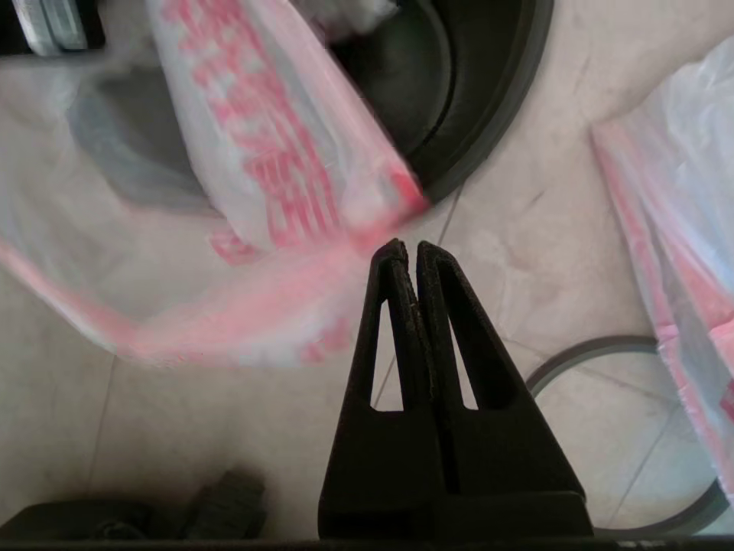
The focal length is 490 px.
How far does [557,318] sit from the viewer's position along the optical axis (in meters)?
0.52

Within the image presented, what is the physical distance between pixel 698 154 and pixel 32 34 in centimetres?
43.4

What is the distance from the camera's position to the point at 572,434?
55.3 centimetres

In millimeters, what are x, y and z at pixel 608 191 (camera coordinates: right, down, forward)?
(241, -83, 485)

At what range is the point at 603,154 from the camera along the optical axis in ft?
1.49

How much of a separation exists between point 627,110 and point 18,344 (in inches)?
27.81

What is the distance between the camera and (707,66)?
40.1 cm

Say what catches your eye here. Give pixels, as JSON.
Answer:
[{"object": "bin", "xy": [488, 92]}, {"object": "pink band", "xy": [245, 321]}]

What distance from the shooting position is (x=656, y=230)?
39.8 centimetres

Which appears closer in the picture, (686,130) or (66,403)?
(686,130)

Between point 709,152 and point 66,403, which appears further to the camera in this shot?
point 66,403

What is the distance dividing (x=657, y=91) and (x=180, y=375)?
55.3 cm

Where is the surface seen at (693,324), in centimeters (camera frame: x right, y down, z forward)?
(29.2, 4.4, 43.2)

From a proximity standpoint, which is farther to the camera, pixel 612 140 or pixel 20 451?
pixel 20 451

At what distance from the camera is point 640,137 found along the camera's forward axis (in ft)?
1.37

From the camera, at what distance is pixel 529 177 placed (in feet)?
1.61

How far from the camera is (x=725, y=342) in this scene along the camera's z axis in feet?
1.17

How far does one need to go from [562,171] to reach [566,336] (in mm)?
175
